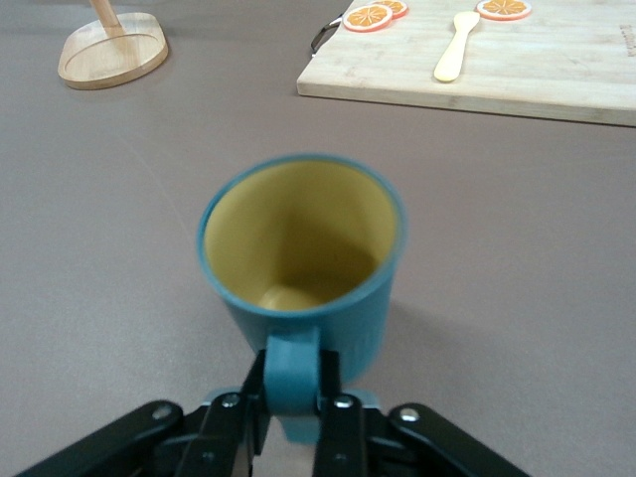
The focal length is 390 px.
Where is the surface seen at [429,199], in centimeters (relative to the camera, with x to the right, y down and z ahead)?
(8.1, -3.2, 28.7)

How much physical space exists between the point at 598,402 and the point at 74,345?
298 millimetres

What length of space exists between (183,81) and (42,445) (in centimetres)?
38.3

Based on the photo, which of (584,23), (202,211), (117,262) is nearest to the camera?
(117,262)

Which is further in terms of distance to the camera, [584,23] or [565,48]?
[584,23]

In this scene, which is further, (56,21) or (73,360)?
(56,21)

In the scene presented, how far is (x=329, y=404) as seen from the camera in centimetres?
11.7

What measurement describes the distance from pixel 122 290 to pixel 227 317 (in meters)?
0.08

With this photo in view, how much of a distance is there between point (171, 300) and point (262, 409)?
0.14 meters

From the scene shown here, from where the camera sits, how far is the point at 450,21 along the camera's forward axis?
0.44 meters

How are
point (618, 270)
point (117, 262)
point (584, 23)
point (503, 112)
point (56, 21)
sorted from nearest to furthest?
point (618, 270) < point (117, 262) < point (503, 112) < point (584, 23) < point (56, 21)

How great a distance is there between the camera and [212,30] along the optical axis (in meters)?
0.54

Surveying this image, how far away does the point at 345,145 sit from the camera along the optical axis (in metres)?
0.34

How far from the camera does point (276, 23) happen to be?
0.53 metres

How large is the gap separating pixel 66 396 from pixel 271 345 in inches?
6.44

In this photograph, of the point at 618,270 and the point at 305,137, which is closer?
the point at 618,270

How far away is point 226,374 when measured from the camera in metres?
0.22

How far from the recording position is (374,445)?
4.18 inches

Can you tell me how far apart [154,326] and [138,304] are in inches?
0.91

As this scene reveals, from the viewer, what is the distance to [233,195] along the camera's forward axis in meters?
0.17

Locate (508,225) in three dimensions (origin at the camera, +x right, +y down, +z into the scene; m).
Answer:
(0.129, -0.012, 0.264)

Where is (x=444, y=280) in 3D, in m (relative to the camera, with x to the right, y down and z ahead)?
(0.078, 0.024, 0.242)

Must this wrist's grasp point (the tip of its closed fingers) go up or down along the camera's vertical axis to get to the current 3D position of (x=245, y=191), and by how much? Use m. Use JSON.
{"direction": "up", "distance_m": 0.085}

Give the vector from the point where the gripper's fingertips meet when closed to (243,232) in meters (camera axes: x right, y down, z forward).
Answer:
(-0.027, -0.067, 0.020)

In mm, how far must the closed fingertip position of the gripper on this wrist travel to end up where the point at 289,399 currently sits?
35

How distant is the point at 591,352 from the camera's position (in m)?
0.20

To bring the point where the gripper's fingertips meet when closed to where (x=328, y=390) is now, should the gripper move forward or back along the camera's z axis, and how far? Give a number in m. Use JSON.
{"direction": "back", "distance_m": 0.034}
